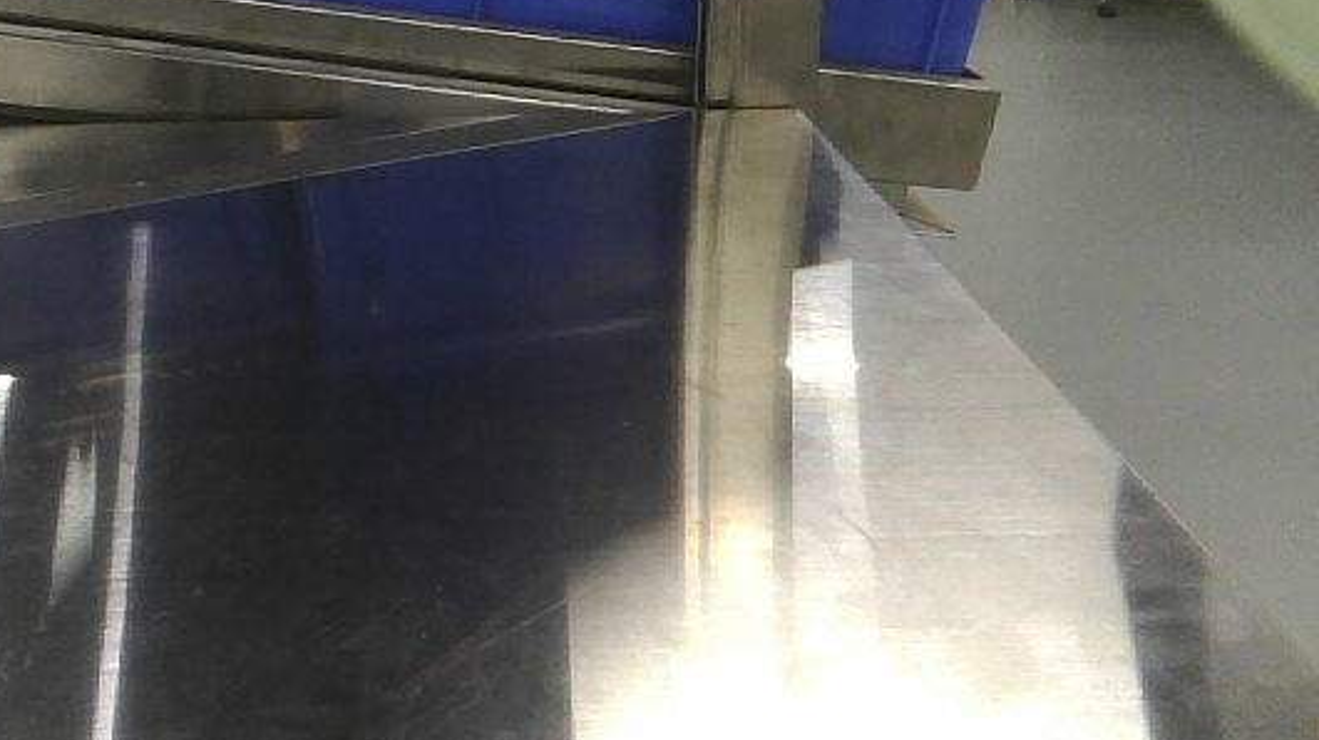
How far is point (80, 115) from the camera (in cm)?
71.2
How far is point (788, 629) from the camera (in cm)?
29.0
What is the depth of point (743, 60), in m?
0.70
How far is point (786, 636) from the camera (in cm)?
28.8
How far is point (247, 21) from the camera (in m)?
0.74
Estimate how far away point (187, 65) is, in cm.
70.8
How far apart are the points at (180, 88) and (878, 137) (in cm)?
42.5
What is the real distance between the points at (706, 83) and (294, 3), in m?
0.25
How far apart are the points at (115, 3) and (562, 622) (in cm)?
56.7
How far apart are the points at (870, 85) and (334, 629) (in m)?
0.58
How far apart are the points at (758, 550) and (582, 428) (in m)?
0.08
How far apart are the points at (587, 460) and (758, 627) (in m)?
0.09
